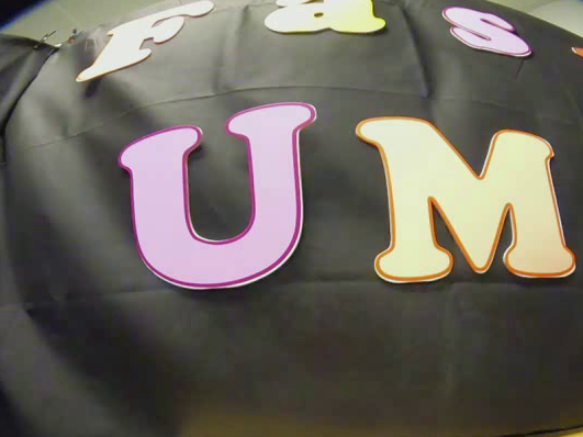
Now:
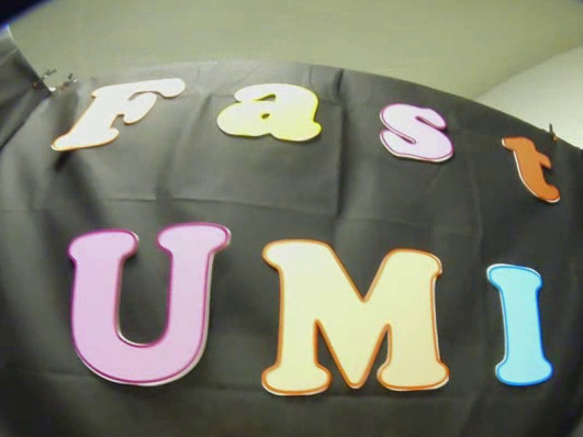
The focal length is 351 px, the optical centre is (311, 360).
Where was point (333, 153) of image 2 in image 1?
[406, 42]
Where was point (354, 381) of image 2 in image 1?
[478, 265]
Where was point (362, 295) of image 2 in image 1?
[477, 172]
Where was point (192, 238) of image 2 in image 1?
[270, 119]
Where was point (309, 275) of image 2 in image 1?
[413, 150]
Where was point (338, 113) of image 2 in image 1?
[398, 11]
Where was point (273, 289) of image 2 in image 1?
[374, 166]
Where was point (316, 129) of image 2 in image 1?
[380, 22]
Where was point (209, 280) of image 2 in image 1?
[298, 158]
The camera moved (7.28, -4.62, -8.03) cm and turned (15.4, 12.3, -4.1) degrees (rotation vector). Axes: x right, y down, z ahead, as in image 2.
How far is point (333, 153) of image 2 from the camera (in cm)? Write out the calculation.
Same point in image 1: (406, 42)
Lens distortion: too large to triangulate
Depth by eye ≈ 60.2 cm
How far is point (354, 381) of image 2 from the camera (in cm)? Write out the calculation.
Same point in image 1: (478, 265)
Lens distortion: too large to triangulate
Depth by eye ≈ 60.1 cm
